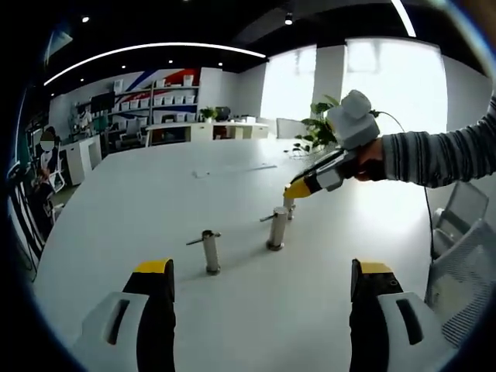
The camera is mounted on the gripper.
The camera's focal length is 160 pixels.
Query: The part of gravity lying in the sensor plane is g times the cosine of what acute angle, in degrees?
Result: 25°
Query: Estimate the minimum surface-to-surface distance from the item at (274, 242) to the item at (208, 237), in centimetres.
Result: 8 cm
